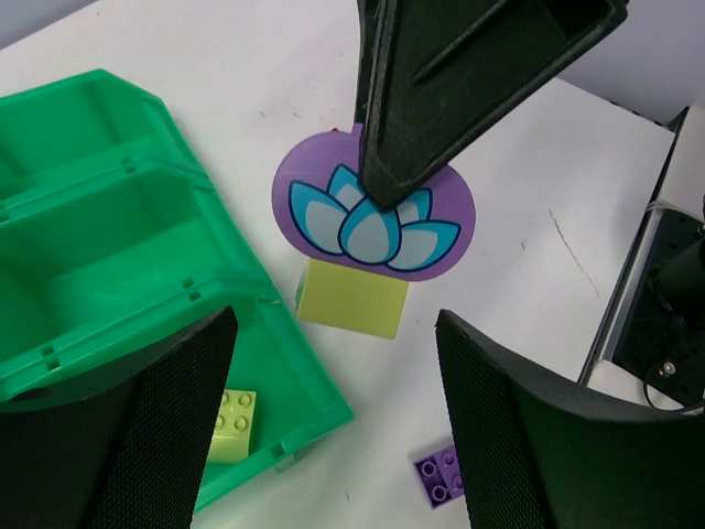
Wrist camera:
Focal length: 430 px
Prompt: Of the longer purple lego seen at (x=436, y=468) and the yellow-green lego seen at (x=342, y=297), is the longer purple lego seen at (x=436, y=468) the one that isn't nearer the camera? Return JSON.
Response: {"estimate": "yes"}

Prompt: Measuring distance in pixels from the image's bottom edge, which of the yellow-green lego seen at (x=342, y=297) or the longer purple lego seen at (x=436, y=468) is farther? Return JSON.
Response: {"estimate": "the yellow-green lego"}

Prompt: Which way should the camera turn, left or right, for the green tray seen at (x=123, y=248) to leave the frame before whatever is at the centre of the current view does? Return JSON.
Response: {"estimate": "right"}

